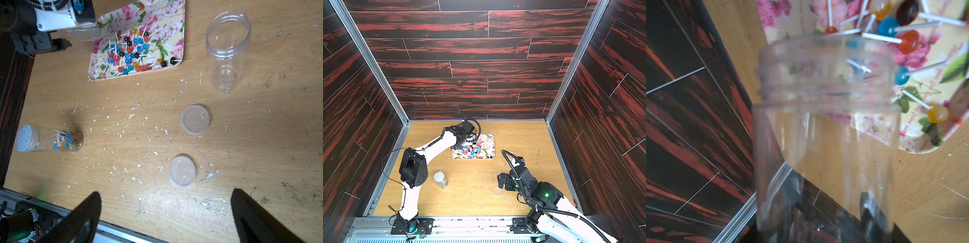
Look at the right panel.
Looking at the spot at (x=954, y=15) and the spot at (x=667, y=10), the camera sits closer to the spot at (x=954, y=15).
Checking the spot at (x=931, y=182) against the floral tray @ (x=950, y=69), the farther from the camera turns out to be the spot at (x=931, y=182).
Between the spot at (x=936, y=200) and the spot at (x=679, y=116), the more distant from the lens is the spot at (x=679, y=116).
From the look of it, the spot at (x=719, y=48) is 11 inches from the camera.
From the viewpoint of this photo, the spot at (x=721, y=72) is 12 inches away.
